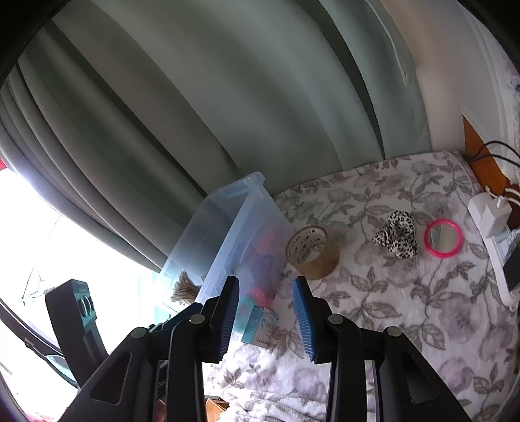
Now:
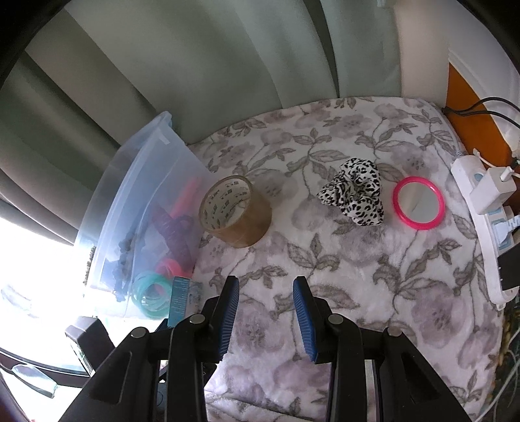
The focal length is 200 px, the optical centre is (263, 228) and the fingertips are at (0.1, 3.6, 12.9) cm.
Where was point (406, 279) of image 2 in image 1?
[434, 294]
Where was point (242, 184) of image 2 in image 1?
[318, 232]
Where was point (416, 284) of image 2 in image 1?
[441, 296]
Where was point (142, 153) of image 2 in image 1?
[247, 204]
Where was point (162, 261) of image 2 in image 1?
[251, 287]
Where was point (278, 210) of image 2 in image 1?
[343, 251]
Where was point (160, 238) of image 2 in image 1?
[248, 271]
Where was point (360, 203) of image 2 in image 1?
[399, 242]
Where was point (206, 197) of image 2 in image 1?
[290, 241]
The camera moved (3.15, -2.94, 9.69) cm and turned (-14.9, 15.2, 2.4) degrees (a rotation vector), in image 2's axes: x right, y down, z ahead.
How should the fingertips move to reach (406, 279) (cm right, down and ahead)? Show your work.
Match in image 1: (434, 294)
Lens distortion: too large to triangulate
Estimated depth ≈ 16.3 cm
Right of the camera ≈ 14.8 cm
Down from the camera ≈ 5.4 cm
Offset = (right, down, depth) - fingertips = (14.8, 5.4, 16.3) - (0.1, 3.6, 12.9) = (14.7, 1.8, 3.4) cm
Between the fingers? no
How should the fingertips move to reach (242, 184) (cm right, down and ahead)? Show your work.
Match in image 1: (318, 232)
Lens distortion: too large to triangulate
Estimated depth ≈ 26.8 cm
Right of the camera = (x - centre x) * depth / focal length = (242 - 263) * 26.8 / 200 = -2.8 cm
Down from the camera = (y - centre y) * depth / focal length = (184 - 228) * 26.8 / 200 = -5.9 cm
Offset = (right, down, depth) - fingertips = (-2.8, -5.9, 26.8) - (0.1, 3.6, 12.9) = (-2.9, -9.5, 13.9) cm
Between the fingers? no
